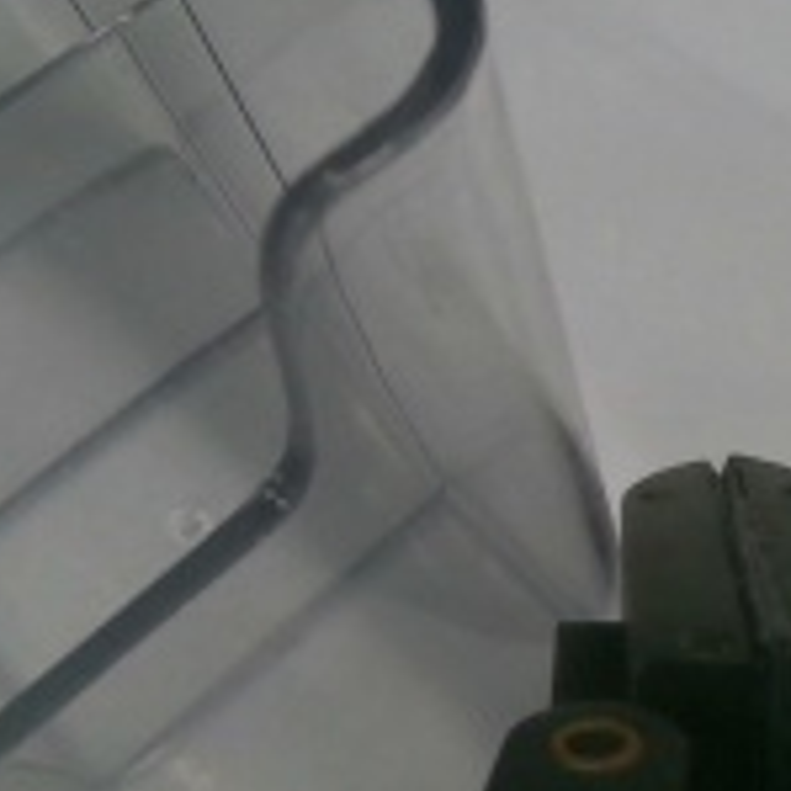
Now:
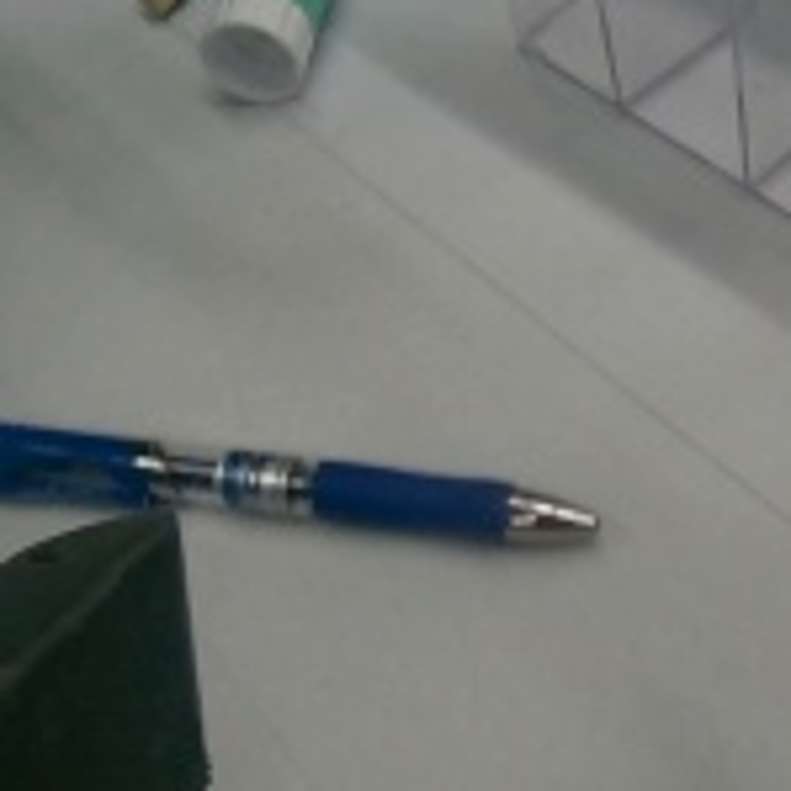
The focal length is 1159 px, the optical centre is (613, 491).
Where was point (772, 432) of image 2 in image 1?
out of view
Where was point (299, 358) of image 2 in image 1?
out of view
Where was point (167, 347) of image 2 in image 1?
out of view
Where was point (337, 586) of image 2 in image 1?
out of view
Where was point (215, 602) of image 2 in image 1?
out of view
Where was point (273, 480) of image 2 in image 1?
out of view
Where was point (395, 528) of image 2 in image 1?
out of view
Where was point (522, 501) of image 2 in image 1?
out of view
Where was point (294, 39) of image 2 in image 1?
out of view
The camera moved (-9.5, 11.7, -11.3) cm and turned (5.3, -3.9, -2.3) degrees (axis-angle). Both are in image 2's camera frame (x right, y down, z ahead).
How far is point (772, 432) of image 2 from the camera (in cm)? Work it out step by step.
Same point in image 1: out of view, so can't triangulate
Estimated depth ≈ 21.8 cm
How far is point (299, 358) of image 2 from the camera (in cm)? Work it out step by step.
Same point in image 1: out of view, so can't triangulate
Estimated depth ≈ 24.7 cm
